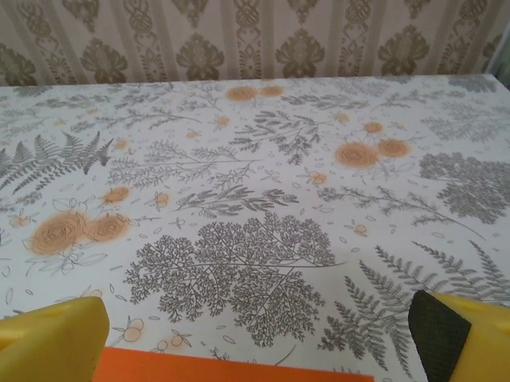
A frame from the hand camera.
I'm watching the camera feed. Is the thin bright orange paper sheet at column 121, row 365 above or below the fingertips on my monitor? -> Below
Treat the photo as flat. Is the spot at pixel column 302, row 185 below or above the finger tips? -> Above
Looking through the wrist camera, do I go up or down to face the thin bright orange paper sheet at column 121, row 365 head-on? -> Down
